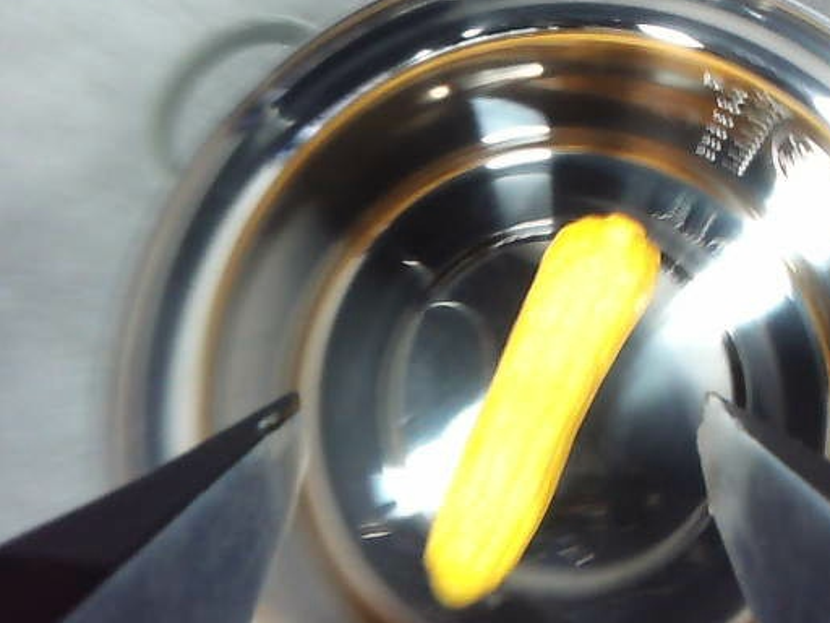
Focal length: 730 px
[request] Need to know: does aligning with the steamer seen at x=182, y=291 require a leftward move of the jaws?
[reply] yep
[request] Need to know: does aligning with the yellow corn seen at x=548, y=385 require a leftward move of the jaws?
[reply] nope
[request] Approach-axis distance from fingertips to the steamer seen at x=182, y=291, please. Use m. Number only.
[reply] 0.067
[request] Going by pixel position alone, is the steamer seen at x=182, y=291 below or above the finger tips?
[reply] above
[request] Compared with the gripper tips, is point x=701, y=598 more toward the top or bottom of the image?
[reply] bottom
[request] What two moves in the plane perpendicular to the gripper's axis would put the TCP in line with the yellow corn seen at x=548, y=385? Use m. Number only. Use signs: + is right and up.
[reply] 0.014, -0.045
